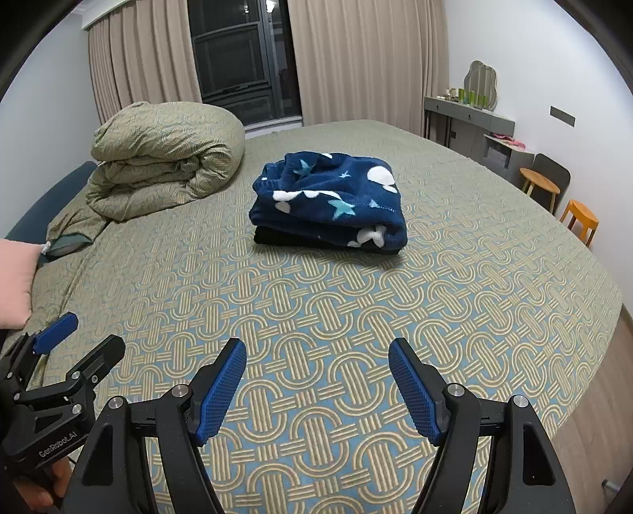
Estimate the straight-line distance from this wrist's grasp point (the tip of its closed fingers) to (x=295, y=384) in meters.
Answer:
0.213

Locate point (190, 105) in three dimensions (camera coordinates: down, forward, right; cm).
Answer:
(-69.4, 71.3, -51.6)

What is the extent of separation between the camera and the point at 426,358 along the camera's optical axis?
31.2 centimetres

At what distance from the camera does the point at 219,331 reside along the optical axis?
0.381 metres

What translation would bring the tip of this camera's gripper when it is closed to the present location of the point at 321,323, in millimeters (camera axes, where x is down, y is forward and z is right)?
(38, 248, 5)

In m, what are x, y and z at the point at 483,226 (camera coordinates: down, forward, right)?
(-0.127, 0.514, 0.423)

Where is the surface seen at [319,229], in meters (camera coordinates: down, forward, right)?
(-0.090, 0.471, 0.003)

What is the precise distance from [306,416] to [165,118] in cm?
95.8

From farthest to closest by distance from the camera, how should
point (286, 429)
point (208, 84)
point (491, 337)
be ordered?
1. point (208, 84)
2. point (491, 337)
3. point (286, 429)

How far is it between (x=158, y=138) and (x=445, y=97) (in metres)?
2.795

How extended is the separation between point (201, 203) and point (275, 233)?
1.370 ft

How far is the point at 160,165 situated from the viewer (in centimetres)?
68.1

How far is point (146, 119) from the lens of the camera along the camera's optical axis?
1.869ft

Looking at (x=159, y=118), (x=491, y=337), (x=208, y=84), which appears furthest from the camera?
(x=208, y=84)

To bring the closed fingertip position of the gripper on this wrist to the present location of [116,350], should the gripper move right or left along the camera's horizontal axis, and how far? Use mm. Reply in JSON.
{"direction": "left", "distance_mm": 136}

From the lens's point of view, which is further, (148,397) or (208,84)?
(208,84)

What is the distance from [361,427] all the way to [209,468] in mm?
208

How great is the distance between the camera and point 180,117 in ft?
2.084

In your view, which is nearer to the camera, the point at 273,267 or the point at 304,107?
the point at 273,267

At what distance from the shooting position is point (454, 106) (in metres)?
1.658

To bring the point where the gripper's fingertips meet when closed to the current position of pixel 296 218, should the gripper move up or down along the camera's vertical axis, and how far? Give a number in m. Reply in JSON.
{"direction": "up", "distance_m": 0.149}

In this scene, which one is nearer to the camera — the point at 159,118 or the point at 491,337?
the point at 491,337

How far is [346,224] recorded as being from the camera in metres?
0.436

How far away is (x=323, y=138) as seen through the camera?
3.739ft

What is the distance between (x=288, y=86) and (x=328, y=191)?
2.182 m

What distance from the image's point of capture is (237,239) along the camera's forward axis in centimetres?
56.1

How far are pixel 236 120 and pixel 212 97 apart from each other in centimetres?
123.0
